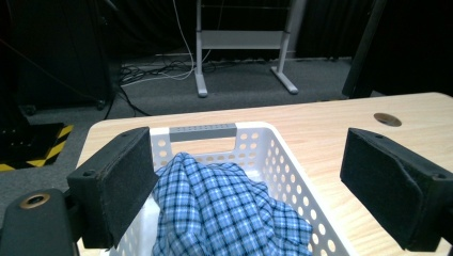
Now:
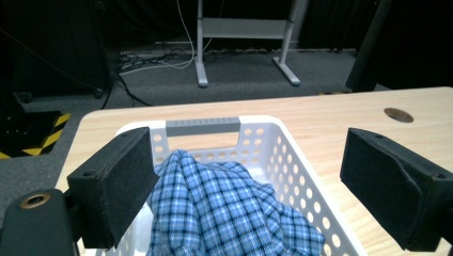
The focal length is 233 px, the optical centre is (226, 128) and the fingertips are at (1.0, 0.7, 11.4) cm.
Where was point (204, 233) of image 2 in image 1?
[205, 221]
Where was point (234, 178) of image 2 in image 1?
[231, 176]
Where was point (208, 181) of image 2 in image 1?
[208, 178]
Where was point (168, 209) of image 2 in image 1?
[173, 202]
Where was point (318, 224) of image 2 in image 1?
[307, 216]
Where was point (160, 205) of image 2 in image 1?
[166, 199]
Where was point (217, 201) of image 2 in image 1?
[216, 194]
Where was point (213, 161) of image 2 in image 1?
[212, 163]
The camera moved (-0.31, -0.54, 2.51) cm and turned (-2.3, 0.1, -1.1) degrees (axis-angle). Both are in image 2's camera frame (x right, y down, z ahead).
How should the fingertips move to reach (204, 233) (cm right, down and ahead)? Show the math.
Match in image 1: (205, 221)
Lens distortion: small
With the camera's turn undone = (205, 221) rotated by (2.3, -0.1, 1.1) degrees = (203, 210)
Shift in y = 210 - 233 = -23 px
Pixels from centre = 210 - 128 = 82 px
Depth = (focal length * move down - pixels from centre * move ahead) / shift = (233 * (-0.54) - 82 * 2.51) / (-23) = (-125.82 - 205.82) / (-23) = -331.64 / (-23) = 14.4 cm
Right of the camera = (x - centre x) * depth / focal length = (204 - 226) * 14.4 / 233 = -1.4 cm
Down from the camera = (y - centre y) * depth / focal length = (233 - 128) * 14.4 / 233 = 6.5 cm
Offset = (right, down, depth) - fingertips = (-1.4, 6.5, 14.4) - (1.0, 0.7, 11.4) = (-2.4, 5.8, 3.0) cm
Between the fingers? no
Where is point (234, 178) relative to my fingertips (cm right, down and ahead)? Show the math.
Match in image 1: (231, 176)
Lens distortion: small
With the camera's turn undone = (231, 176) rotated by (2.3, -0.1, 1.1) degrees = (230, 166)
Shift in y = 166 - 178 = -12 px
Pixels from centre = 166 - 128 = 38 px
Depth = (focal length * move down - pixels from centre * move ahead) / shift = (233 * (-0.54) - 38 * 2.51) / (-12) = (-125.82 - 95.38) / (-12) = -221.2 / (-12) = 18.4 cm
Right of the camera = (x - centre x) * depth / focal length = (234 - 226) * 18.4 / 233 = 0.6 cm
Down from the camera = (y - centre y) * depth / focal length = (178 - 128) * 18.4 / 233 = 3.9 cm
Offset = (right, down, depth) - fingertips = (0.6, 3.9, 18.4) - (1.0, 0.7, 11.4) = (-0.4, 3.2, 7.0) cm
Between the fingers? no
